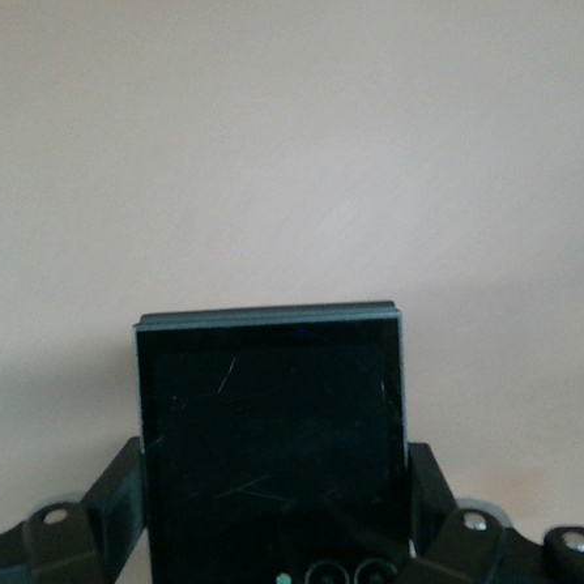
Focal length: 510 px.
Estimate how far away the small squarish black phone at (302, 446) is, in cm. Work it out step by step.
Physical size ≈ 7.1 cm
Edge pixels: (144, 455), (405, 441)
Size in the image = √((405 − 144)² + (455 − 441)²) = 261 px
Distance = focal length × physical size / size in the image = 510 × 7.1 / 261 = 13.9 cm
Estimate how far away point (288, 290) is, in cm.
23.7
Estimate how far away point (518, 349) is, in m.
0.245
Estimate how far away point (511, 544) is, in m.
0.107
